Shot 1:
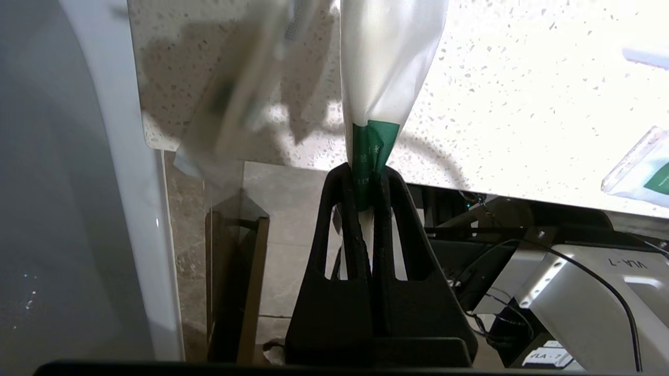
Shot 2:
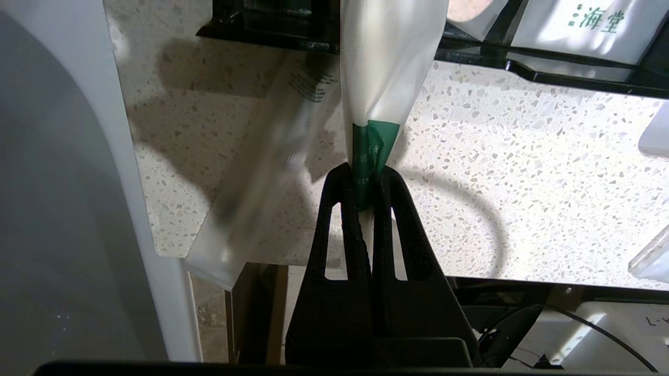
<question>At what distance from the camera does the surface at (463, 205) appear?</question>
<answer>9.5 inches.</answer>
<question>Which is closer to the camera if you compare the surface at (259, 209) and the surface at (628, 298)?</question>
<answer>The surface at (259, 209).</answer>
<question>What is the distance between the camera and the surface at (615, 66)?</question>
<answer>6.6 inches.</answer>
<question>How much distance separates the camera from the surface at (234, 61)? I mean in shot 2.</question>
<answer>7.1 inches.</answer>
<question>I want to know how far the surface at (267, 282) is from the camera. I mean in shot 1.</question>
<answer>63.6 inches.</answer>
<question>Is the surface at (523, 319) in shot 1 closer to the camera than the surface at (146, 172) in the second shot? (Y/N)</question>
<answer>N.</answer>
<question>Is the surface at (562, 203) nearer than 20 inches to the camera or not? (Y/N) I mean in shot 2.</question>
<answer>Y.</answer>
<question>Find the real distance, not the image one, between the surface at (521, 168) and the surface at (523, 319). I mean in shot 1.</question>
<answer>14.9 inches.</answer>
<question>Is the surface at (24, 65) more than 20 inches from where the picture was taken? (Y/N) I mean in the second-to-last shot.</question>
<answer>Y.</answer>
